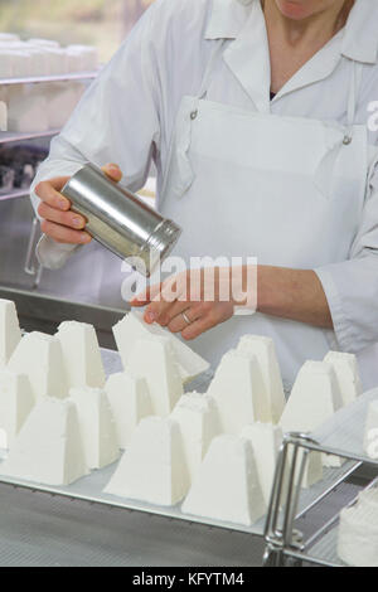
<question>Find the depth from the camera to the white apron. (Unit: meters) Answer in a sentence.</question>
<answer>The z-distance from the camera to the white apron is 1.81 m.</answer>
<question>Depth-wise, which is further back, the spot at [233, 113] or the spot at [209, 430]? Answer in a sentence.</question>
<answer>Ranking the spot at [233, 113] and the spot at [209, 430] by depth, the farther comes out as the spot at [233, 113].</answer>
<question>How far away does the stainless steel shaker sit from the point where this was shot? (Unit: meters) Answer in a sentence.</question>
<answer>From the viewpoint of this photo, the stainless steel shaker is 1.57 m away.</answer>
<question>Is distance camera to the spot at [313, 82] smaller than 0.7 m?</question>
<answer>no</answer>
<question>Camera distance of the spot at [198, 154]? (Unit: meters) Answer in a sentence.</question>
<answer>Relative to the camera, the spot at [198, 154] sits at a depth of 1.83 m.</answer>
